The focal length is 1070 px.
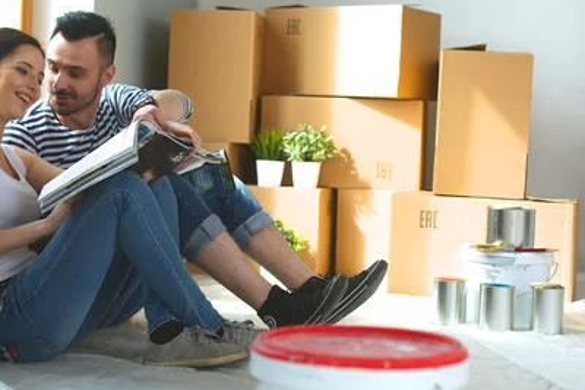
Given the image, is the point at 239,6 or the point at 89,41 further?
the point at 239,6

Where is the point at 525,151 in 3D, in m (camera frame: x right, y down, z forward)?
(0.80, -0.15, 3.67)

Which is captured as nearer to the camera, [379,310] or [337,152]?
[379,310]

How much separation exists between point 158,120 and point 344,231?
154cm

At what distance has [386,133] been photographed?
152 inches

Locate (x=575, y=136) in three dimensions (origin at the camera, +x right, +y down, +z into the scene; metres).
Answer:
(1.15, -0.24, 4.34)

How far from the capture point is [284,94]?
3997mm

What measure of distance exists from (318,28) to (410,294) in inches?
40.4

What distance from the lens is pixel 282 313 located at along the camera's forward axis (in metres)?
2.41

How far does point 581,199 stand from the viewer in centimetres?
434

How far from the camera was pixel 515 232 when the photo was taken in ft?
10.3

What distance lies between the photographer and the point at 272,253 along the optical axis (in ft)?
8.45

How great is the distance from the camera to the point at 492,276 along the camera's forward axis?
307 centimetres

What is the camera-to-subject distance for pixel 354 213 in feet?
12.5

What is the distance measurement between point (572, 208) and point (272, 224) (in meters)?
1.39

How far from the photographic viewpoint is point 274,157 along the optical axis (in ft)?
12.6

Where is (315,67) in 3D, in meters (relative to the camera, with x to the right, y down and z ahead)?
(0.08, -0.47, 3.91)

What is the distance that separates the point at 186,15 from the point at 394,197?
39.8 inches

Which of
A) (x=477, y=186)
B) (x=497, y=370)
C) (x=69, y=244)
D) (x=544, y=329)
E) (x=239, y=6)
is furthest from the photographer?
(x=239, y=6)

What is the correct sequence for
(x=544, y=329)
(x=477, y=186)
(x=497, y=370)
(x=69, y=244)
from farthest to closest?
(x=477, y=186), (x=544, y=329), (x=497, y=370), (x=69, y=244)

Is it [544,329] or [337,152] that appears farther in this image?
[337,152]

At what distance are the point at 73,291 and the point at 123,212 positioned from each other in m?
0.18

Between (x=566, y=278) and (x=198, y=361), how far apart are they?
1751mm
